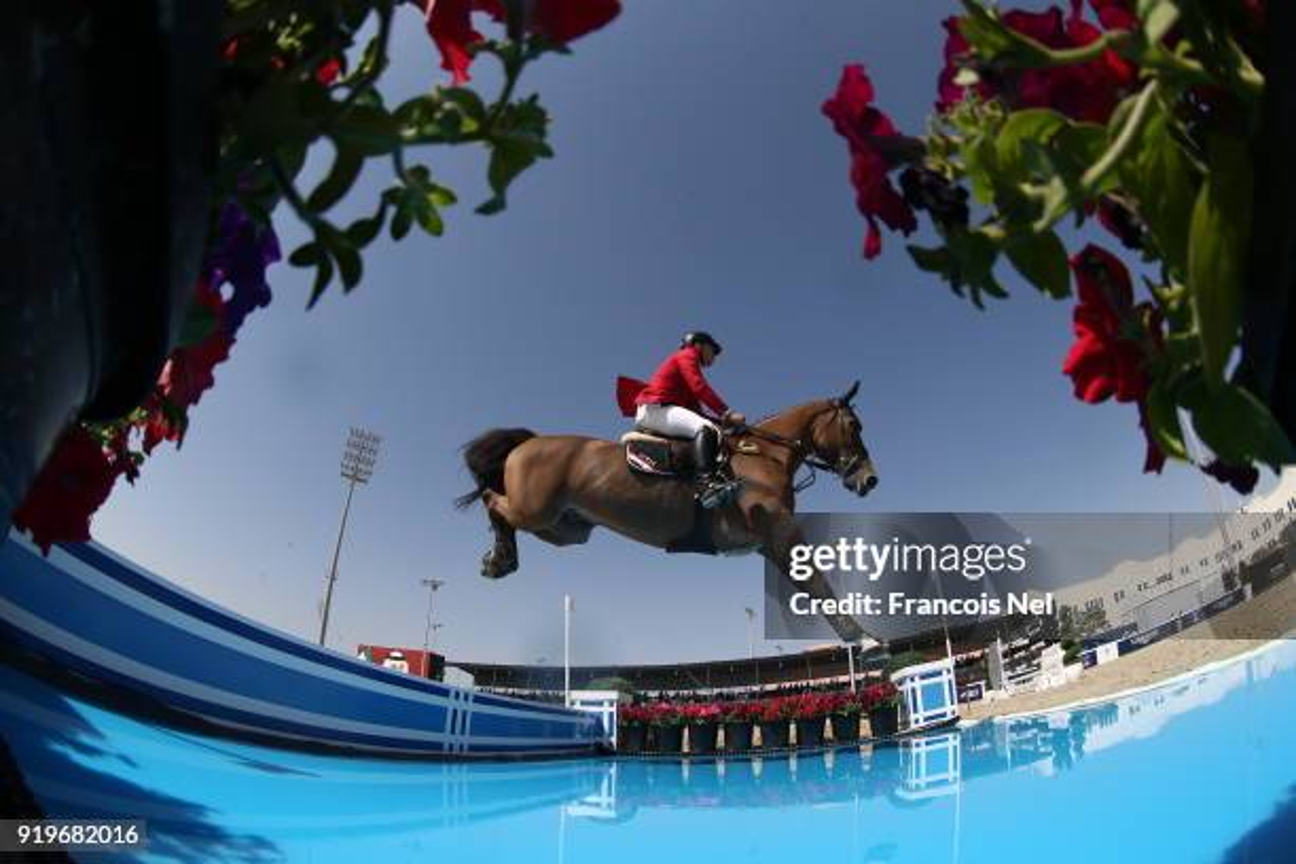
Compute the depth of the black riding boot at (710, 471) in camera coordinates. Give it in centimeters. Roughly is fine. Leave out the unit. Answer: 478
